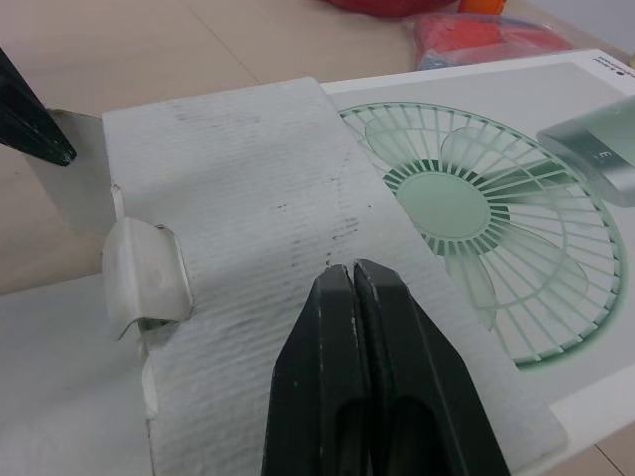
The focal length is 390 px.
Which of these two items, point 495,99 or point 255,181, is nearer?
point 255,181

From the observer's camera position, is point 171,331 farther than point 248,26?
No

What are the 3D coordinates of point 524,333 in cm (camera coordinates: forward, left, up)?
(10.0, -5.4, -2.5)

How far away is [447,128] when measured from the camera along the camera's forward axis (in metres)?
0.154

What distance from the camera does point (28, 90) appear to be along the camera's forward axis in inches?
5.03

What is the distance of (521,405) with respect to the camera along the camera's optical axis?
86 mm

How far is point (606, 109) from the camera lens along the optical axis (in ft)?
0.560

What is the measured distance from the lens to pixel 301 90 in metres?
0.157

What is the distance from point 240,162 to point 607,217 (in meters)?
0.124

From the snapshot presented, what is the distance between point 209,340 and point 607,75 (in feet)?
0.735

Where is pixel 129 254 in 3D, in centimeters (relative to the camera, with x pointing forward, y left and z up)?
(9.9, 4.8, -0.4)

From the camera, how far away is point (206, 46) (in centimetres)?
36.2

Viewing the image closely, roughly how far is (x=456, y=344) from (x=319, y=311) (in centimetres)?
4.0

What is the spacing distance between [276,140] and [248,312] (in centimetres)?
6.7

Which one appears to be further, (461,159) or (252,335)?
(461,159)

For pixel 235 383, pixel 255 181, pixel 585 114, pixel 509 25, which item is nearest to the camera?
pixel 235 383

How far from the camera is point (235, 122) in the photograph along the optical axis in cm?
14.4

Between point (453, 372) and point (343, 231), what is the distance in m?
0.059

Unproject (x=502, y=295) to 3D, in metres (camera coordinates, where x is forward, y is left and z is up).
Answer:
(0.107, -0.051, -0.016)

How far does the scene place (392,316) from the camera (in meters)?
0.071

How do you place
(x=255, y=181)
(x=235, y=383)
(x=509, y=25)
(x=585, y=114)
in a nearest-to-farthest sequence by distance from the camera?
(x=235, y=383) → (x=255, y=181) → (x=585, y=114) → (x=509, y=25)

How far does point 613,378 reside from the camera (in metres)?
0.094

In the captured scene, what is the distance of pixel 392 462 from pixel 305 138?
0.351 feet
